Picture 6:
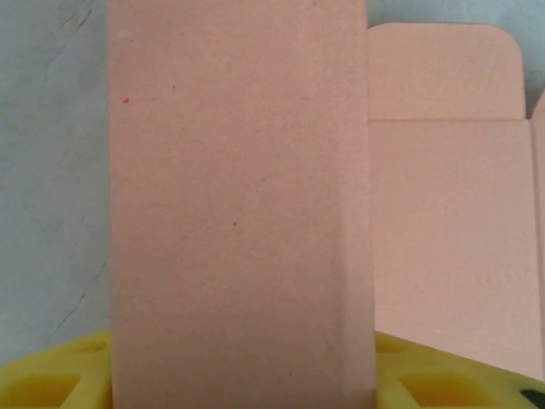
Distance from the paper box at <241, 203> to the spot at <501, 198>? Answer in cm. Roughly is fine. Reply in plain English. Straight-line distance, the spot at <501, 198> to the paper box at <241, 203>: 16 cm.
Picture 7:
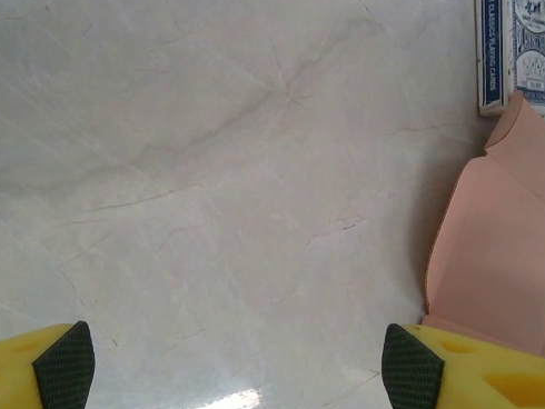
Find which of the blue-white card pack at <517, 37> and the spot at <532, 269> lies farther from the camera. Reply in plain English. Between the blue-white card pack at <517, 37> and the spot at <532, 269>, the one lying at greater depth is the spot at <532, 269>.
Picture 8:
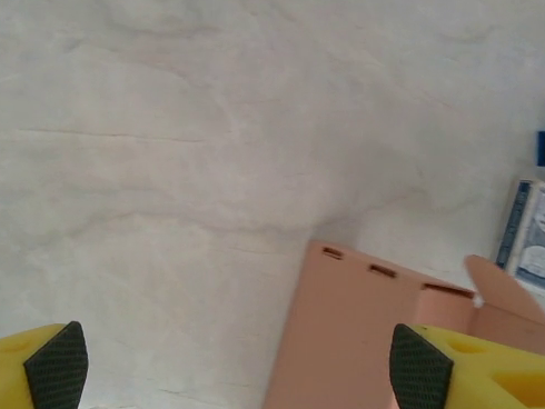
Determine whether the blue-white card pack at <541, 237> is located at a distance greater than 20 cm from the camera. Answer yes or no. yes
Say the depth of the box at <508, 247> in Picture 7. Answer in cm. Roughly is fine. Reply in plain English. Looking through the camera, the box at <508, 247> in Picture 7 is about 29 cm away.
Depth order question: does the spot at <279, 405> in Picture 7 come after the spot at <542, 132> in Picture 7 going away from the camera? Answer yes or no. no
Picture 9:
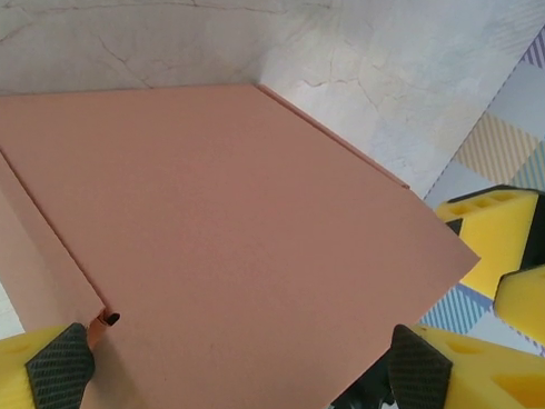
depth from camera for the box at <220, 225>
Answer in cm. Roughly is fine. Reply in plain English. The camera depth at the box at <220, 225> is 13 cm.
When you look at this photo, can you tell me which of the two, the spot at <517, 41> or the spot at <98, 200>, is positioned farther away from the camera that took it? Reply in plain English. As for the spot at <517, 41> and the spot at <98, 200>, the farther away is the spot at <517, 41>.
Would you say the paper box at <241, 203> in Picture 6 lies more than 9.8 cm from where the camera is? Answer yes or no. no
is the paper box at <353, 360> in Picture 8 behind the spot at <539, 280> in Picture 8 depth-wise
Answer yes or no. no
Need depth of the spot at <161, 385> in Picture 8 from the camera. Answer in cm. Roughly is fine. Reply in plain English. From the lens, the spot at <161, 385> in Picture 8 is about 27 cm away.
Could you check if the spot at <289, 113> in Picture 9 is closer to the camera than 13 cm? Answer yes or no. no
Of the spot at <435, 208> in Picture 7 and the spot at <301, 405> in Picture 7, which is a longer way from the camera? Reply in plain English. Comparing how far the spot at <435, 208> in Picture 7 and the spot at <301, 405> in Picture 7 are from the camera, the farther is the spot at <435, 208> in Picture 7.
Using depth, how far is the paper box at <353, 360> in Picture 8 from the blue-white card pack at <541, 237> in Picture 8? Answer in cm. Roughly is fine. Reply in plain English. The actual distance between the paper box at <353, 360> in Picture 8 and the blue-white card pack at <541, 237> in Picture 8 is close to 24 cm.
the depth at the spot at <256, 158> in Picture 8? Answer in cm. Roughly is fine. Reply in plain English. Measured from the camera, the spot at <256, 158> in Picture 8 is 28 cm away.
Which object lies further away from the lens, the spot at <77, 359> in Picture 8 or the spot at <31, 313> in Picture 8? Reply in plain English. Between the spot at <77, 359> in Picture 8 and the spot at <31, 313> in Picture 8, the one lying at greater depth is the spot at <31, 313> in Picture 8.
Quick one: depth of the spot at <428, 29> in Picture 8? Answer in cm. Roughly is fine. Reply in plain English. The depth of the spot at <428, 29> in Picture 8 is 33 cm.
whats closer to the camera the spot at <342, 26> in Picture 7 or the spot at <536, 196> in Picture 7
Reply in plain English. Comparing the spot at <342, 26> in Picture 7 and the spot at <536, 196> in Picture 7, the smaller distance from the camera belongs to the spot at <342, 26> in Picture 7.
